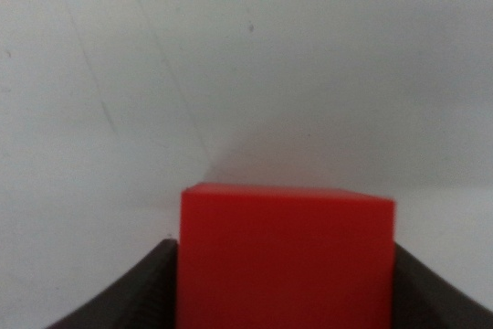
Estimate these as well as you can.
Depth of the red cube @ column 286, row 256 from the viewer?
9.8 centimeters.
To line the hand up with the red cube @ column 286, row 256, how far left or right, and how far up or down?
Right: 0.2 centimeters, then up: 1.6 centimeters.
